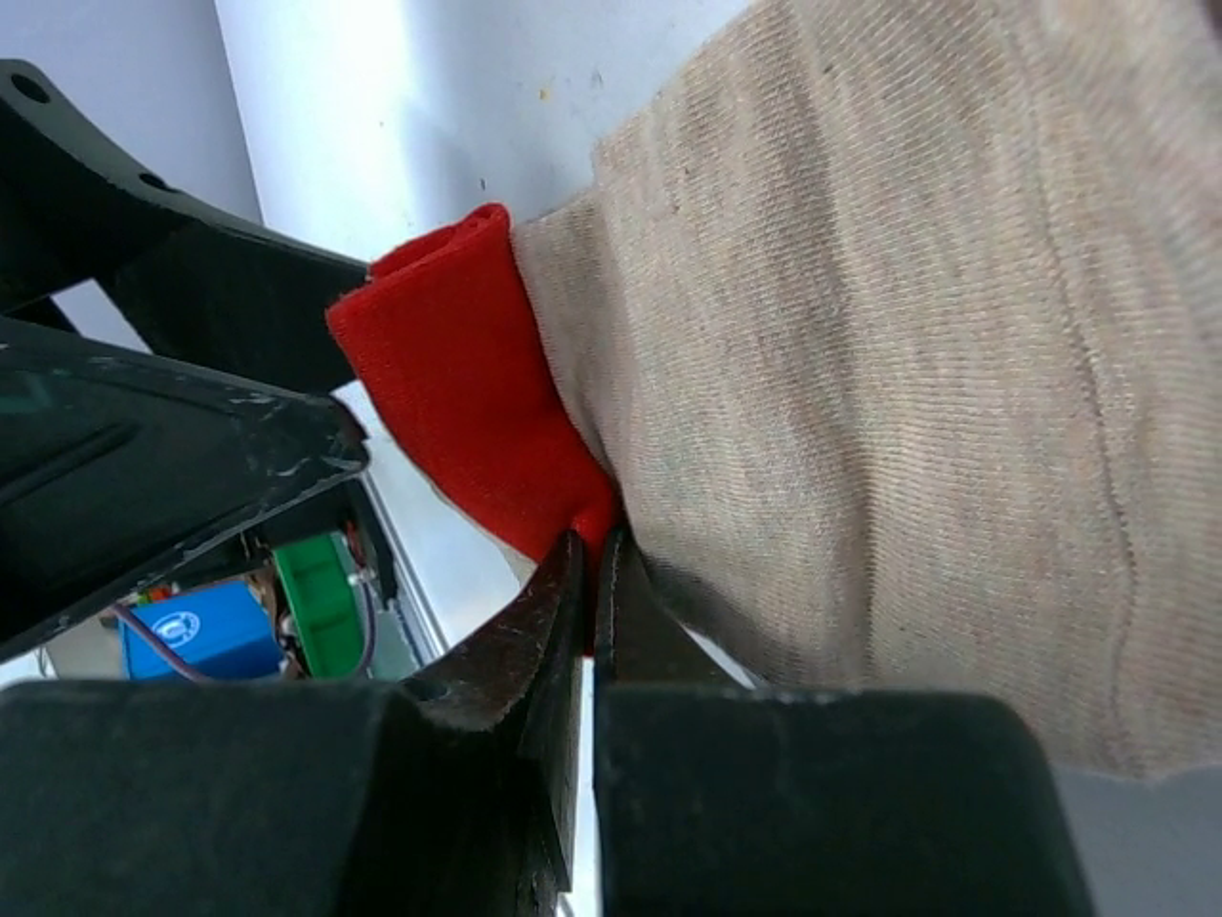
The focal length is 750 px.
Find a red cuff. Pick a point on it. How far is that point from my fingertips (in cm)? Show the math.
Where the fingertips would meet: at (599, 548), depth ≈ 14.9 cm
Red cuff: at (440, 335), depth ≈ 12.9 cm
Ahead = object depth − fingertip depth = 12.9 − 14.9 = -2.0 cm
Right of the fingertips ≈ -2.7 cm
Down from the fingertips ≈ -3.9 cm
Total distance = √(ahead² + right² + down²) = √((-2.0)² + (-2.7)² + (-3.9)²) = 5.1 cm
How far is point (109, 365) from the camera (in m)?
0.117
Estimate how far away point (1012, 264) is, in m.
0.065
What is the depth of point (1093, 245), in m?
0.060
